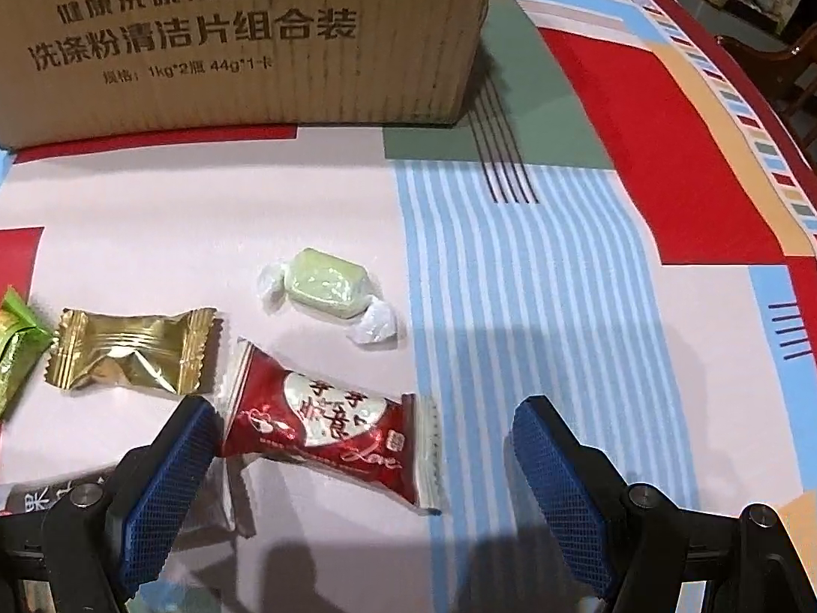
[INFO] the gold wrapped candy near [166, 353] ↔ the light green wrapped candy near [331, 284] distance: 5.6 cm.
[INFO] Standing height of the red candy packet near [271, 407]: 1.8 cm.
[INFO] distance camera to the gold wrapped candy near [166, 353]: 13.0 cm.
